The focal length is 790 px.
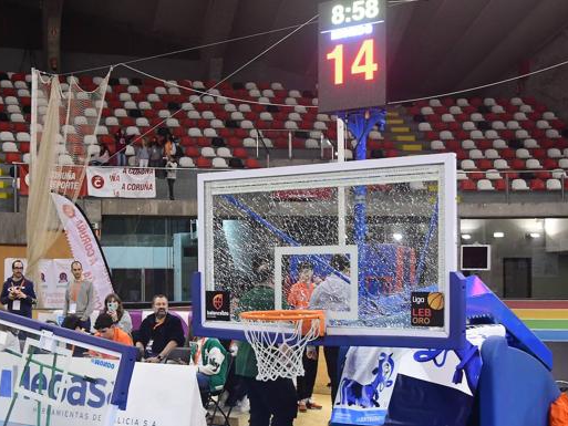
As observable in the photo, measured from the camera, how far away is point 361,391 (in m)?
5.89

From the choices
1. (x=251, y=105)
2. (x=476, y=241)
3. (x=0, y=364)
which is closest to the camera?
(x=0, y=364)

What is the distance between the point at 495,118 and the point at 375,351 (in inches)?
764

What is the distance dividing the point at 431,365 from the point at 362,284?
0.79m

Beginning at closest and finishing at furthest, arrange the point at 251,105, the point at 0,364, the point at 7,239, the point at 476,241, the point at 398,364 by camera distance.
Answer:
1. the point at 0,364
2. the point at 398,364
3. the point at 7,239
4. the point at 476,241
5. the point at 251,105

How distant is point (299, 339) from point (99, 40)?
22492mm

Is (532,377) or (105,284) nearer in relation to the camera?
(532,377)

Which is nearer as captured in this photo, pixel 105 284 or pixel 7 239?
pixel 105 284

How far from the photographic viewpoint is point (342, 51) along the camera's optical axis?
9.97 m

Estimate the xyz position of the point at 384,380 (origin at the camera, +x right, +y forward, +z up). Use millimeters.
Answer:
(745, 5830, -1236)

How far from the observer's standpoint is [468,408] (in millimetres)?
5303

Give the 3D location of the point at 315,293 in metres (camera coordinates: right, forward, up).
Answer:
(0.22, 5.59, -0.57)

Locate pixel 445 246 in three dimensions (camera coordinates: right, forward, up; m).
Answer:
(1.01, 4.92, -0.21)

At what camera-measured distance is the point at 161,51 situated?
26.5 metres

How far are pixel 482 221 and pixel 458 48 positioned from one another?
314 inches

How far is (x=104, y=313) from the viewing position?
8.38 meters

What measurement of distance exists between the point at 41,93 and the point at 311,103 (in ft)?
47.7

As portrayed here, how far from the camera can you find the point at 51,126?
1038cm

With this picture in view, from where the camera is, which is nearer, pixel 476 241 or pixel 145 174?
pixel 145 174

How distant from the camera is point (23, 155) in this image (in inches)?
686

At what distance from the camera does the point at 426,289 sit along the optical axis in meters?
5.00

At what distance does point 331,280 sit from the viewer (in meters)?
5.50

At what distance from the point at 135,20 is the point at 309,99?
6.28 meters
